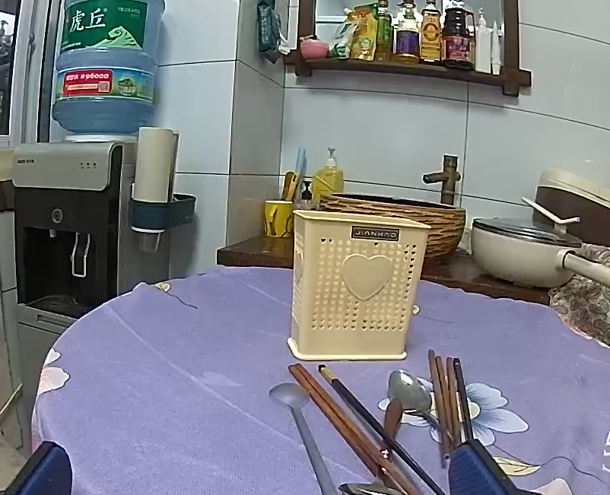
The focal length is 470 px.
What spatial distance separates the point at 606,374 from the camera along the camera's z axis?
47.9 centimetres

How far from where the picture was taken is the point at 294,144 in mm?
1521

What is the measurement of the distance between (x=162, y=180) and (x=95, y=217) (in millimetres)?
168

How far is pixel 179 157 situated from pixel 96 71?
0.330 m

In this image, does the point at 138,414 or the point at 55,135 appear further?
the point at 55,135

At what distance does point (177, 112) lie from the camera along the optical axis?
1.172 m

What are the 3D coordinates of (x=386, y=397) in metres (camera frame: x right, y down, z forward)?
(0.079, 0.139, 0.422)

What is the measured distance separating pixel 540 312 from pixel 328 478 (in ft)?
1.847

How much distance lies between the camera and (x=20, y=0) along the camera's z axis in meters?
0.967

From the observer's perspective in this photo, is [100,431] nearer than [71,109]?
Yes

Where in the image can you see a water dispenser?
[76,220]

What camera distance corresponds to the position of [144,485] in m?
0.260

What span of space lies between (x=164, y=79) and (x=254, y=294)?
753 millimetres

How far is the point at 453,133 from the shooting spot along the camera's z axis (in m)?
1.395

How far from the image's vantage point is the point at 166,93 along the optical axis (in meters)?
1.169

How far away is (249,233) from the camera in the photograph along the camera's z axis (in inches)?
52.54

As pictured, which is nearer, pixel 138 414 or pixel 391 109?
pixel 138 414

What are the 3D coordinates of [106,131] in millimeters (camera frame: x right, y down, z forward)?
(-464, -290, 1025)
